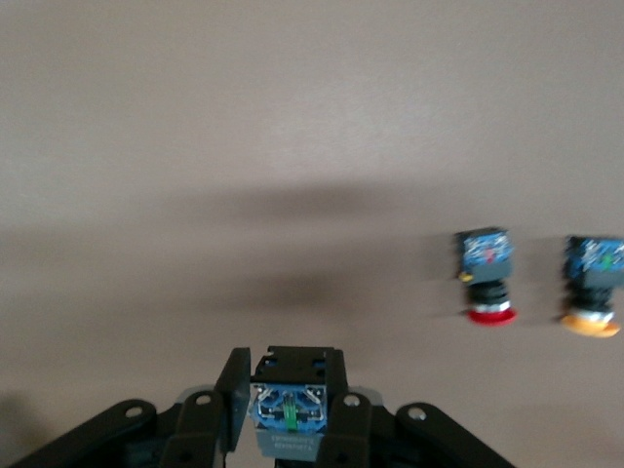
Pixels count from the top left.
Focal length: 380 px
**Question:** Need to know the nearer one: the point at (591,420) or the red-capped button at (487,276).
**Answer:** The red-capped button at (487,276).

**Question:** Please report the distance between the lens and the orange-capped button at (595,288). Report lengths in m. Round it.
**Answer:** 0.30 metres.

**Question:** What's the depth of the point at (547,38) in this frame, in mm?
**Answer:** 293 millimetres.

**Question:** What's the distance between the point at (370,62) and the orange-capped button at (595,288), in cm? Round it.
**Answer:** 26 centimetres.

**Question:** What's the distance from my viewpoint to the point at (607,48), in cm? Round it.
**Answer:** 29 centimetres.

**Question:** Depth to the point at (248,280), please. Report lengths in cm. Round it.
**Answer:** 34 centimetres.

